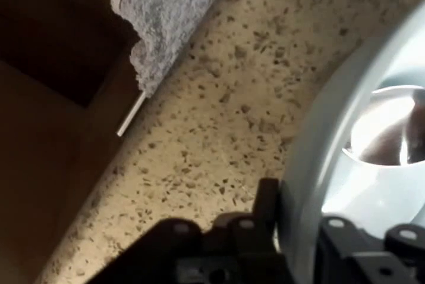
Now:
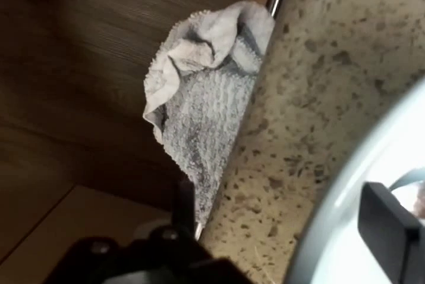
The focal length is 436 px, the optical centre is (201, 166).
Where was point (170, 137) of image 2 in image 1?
[134, 1]
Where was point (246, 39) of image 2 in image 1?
out of view
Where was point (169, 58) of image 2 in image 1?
out of view
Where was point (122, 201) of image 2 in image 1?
[36, 85]
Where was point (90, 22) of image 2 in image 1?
out of view
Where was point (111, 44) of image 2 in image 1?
out of view
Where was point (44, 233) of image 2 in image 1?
out of view
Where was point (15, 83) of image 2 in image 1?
out of view
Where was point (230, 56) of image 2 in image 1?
out of view
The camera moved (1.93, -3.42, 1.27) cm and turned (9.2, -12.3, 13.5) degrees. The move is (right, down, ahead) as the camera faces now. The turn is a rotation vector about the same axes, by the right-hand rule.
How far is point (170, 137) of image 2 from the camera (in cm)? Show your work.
Same point in image 1: (134, 1)
Lens distortion: small
With the camera's turn undone = (134, 1) rotated by (-9.2, 12.3, -13.5) degrees = (202, 87)
Shift in y = 87 − 137 = -50 px
Pixels from centre = 87 − 166 = -79 px
Depth = (focal length × move down − pixels from centre × move ahead) ÷ shift = (436 × (-3.42) − (-79) × 1.27) ÷ (-50) = (-1491.12 − (-100.33)) ÷ (-50) = -1390.79 ÷ (-50) = 27.8 cm
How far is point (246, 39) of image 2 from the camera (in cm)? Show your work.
Same point in image 1: out of view, so can't triangulate
Estimated depth ≈ 24.2 cm
